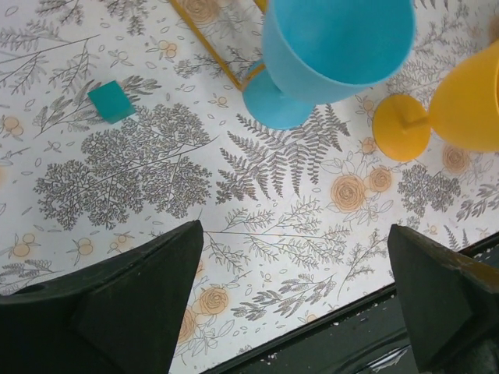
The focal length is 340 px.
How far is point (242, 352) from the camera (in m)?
0.331
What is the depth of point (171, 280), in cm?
11.8
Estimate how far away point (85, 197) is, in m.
0.292
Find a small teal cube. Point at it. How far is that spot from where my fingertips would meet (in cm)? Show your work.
Where the fingertips would meet: pixel (293, 233), depth ≈ 14.9 cm
Small teal cube: pixel (107, 97), depth ≈ 27.5 cm
Forward = object depth − fingertip depth = 27.5 − 14.9 = 12.6 cm
Right of the fingertips ≈ -15.5 cm
Down from the fingertips ≈ -9.6 cm
Straight-line distance = √(forward² + right² + down²) = √(12.6² + (-15.5)² + (-9.6)²) = 22.2 cm
